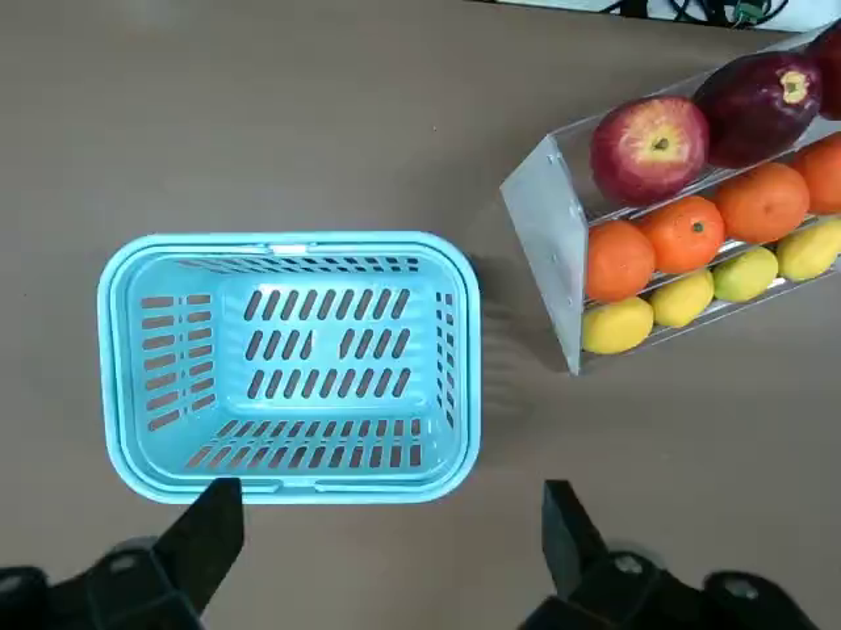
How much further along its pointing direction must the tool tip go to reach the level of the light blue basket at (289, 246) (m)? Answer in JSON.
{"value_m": 0.283}
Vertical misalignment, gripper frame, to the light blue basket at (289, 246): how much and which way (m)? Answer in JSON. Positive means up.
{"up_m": 0.079}
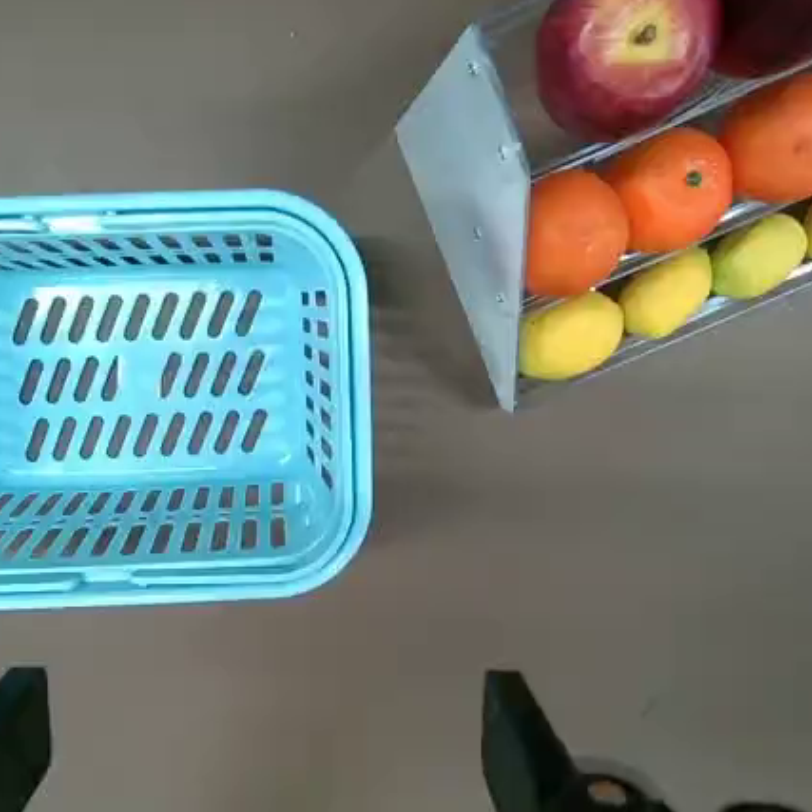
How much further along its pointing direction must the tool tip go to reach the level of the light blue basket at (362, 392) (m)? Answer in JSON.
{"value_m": 0.272}
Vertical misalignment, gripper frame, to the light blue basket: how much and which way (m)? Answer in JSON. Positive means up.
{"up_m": 0.045}
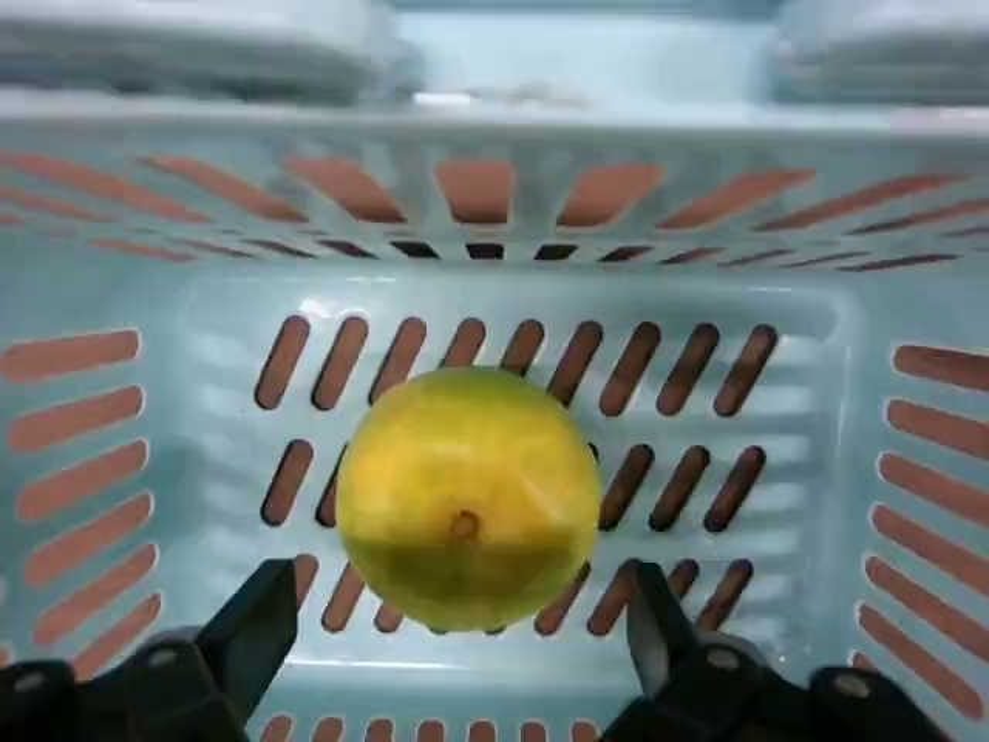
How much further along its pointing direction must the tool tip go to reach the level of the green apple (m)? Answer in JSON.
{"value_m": 0.014}
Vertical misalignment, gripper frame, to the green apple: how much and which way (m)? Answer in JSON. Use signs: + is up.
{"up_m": 0.015}
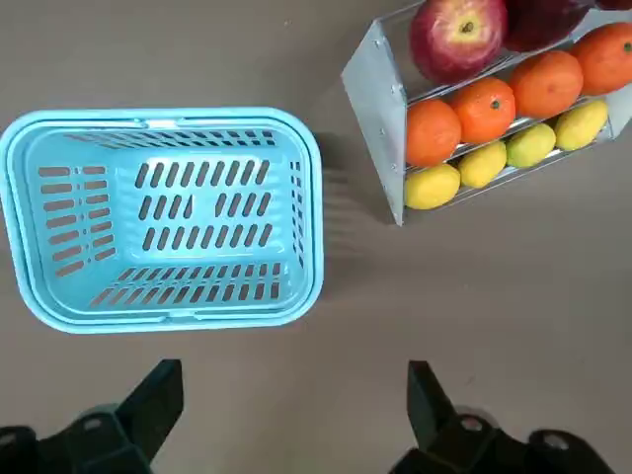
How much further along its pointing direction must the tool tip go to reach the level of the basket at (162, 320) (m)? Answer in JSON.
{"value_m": 0.254}
